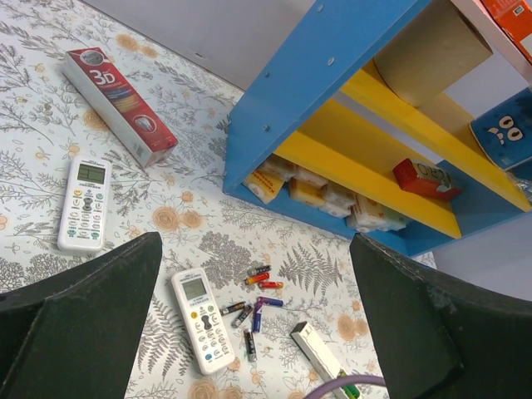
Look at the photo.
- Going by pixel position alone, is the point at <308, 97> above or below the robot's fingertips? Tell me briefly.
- In the photo, the point at <308, 97> is above the robot's fingertips.
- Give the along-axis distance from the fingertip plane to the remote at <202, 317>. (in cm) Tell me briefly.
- Still 6.9cm.
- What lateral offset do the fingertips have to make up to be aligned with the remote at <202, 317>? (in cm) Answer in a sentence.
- I'd say 7.2cm to the left.
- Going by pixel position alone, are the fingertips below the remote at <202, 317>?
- No.
